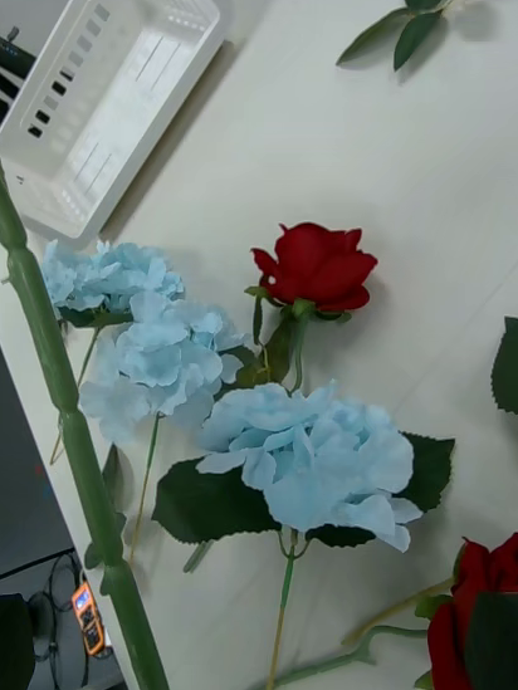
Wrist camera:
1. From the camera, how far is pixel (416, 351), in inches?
~13.9in
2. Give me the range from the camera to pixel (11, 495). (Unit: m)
~2.172m
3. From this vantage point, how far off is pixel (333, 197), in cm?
~44.6cm
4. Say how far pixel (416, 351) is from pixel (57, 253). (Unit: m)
~0.355m
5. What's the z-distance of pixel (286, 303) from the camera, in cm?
~37.9cm
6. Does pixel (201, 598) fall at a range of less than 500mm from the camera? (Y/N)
Y
